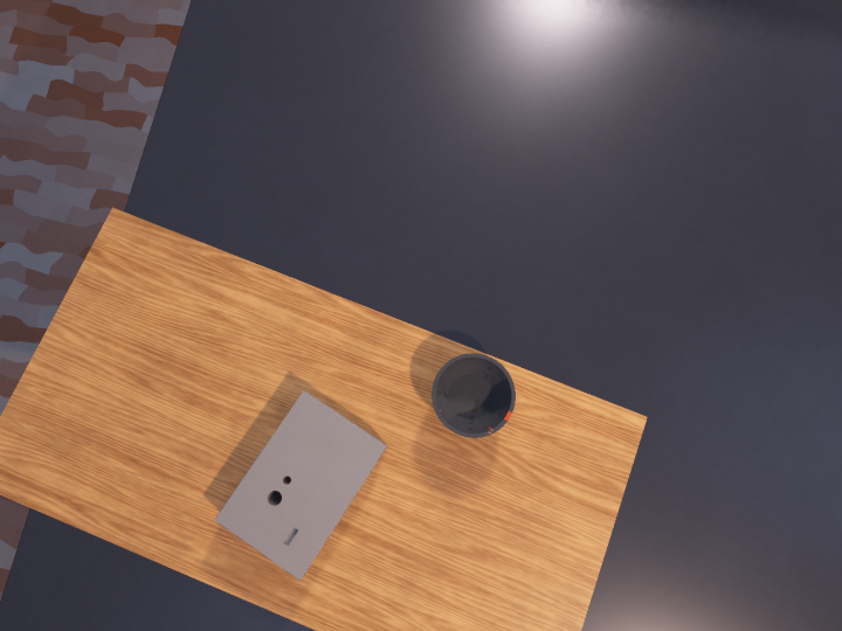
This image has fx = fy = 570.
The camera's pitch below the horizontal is 79 deg.
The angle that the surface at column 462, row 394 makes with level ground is 0 deg.
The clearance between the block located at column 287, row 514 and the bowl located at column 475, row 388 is 0.062m.
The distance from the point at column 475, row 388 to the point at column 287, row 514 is 0.236m.
